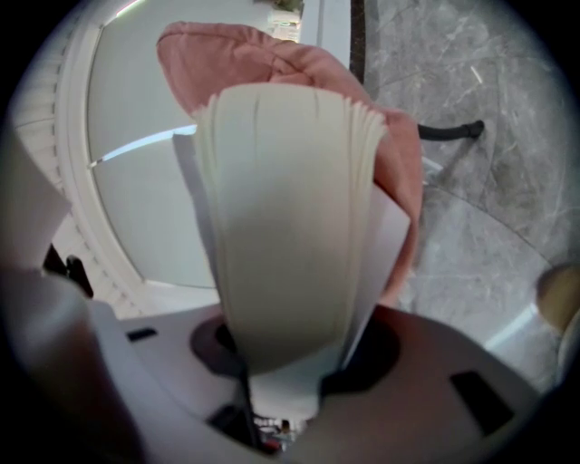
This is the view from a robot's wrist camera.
Q1. Need depth of the point at (189,286) from the camera. Answer in metres. A rough figure will do.
A1. 1.4 m.

Q2. Estimate depth: the point at (181,256). Answer in metres. A rough figure will do.
A2. 1.2 m.

Q3. Work out how far the point at (178,175) is from the camera's viewpoint. Answer in metres. A rough figure will do.
A3. 0.8 m.

Q4. Of the two, the point at (174,250) and the point at (181,288), which is closest to the camera?
A4. The point at (174,250).

Q5. What depth would a depth sensor at the camera report for the point at (198,286)? Answer in metres. A rough figure will do.
A5. 1.5 m.

Q6. what is distance between the point at (174,250) and the point at (178,175)
Answer in metres. A rough figure will do.
A6. 0.8 m.

Q7. is the camera less than 2 m away from the point at (189,268)
Reply YES or NO.
A7. YES.

Q8. how far away is the point at (181,256) from the point at (198,286)
Answer in metres. A rough figure will do.
A8. 0.5 m.

